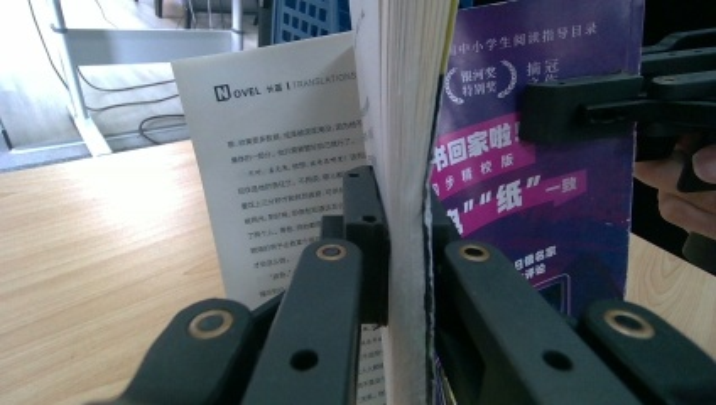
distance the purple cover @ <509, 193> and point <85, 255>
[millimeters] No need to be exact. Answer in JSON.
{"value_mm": 309}

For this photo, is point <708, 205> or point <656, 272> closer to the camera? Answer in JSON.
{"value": "point <708, 205>"}

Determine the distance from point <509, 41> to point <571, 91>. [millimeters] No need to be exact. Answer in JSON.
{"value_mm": 30}

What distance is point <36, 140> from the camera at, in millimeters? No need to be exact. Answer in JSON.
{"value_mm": 1335}

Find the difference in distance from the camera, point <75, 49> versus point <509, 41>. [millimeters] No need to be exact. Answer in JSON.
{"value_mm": 1201}

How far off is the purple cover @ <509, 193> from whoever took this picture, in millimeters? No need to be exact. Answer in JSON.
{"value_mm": 158}

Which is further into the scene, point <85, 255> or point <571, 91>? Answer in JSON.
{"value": "point <85, 255>"}

